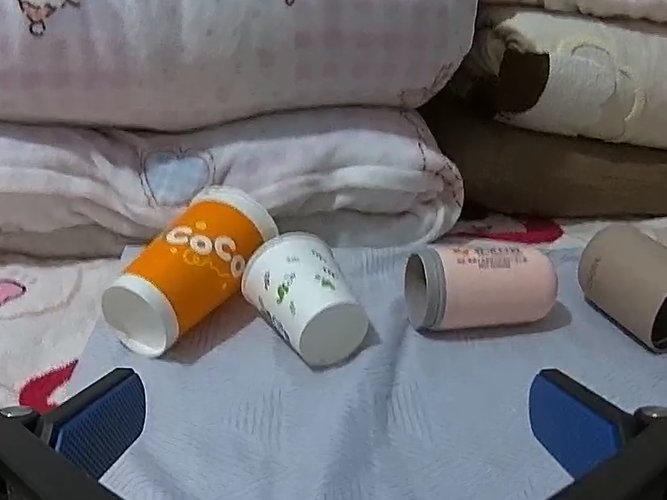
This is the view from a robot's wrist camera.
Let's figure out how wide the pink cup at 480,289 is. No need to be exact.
About 68 millimetres
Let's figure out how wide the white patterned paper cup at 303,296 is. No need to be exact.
About 60 millimetres
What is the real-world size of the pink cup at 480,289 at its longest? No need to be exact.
About 119 millimetres
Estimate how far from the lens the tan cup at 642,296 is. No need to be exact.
About 417 millimetres
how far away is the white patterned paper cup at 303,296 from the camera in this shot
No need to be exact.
About 391 millimetres
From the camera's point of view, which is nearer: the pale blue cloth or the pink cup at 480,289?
The pale blue cloth
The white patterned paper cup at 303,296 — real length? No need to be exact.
About 100 millimetres
